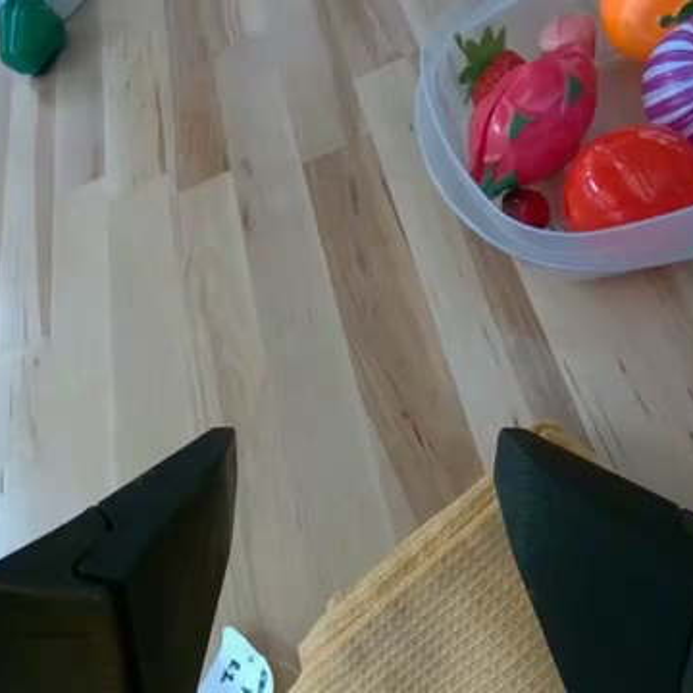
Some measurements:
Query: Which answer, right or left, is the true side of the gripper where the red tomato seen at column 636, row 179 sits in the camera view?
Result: right
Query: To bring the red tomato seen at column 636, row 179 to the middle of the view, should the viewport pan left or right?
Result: right
